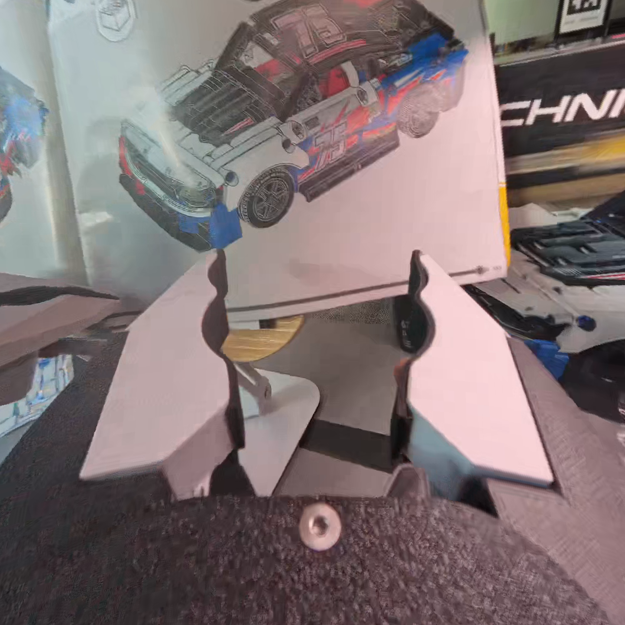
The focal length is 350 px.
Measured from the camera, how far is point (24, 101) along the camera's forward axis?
0.20 metres

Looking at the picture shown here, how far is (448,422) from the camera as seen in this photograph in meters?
0.07

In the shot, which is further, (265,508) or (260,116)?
(260,116)

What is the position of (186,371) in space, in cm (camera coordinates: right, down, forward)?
(-2.8, 1.3, 8.1)

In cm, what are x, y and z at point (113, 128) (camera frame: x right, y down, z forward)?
(-9.9, -9.3, 17.0)

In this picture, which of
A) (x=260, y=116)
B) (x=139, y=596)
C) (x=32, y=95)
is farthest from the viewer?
(x=32, y=95)

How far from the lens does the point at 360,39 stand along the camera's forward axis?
0.16m

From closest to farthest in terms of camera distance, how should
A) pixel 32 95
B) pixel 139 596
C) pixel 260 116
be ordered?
1. pixel 139 596
2. pixel 260 116
3. pixel 32 95

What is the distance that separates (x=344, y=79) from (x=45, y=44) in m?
0.17

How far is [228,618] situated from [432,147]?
0.20m

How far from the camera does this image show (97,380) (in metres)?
0.08

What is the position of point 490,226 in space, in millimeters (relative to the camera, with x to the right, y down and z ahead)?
(102, -50, 193)

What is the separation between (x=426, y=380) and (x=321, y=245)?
113mm

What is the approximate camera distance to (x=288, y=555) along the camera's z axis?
50 mm

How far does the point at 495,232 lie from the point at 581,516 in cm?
17.1

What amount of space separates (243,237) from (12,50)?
18.4 cm

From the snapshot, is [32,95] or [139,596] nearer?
[139,596]

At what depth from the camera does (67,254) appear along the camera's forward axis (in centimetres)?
21.3

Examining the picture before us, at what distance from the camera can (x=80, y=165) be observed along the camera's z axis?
18.5cm

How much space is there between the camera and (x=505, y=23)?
2487 mm

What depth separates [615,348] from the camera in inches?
9.43

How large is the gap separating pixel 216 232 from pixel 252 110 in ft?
0.20
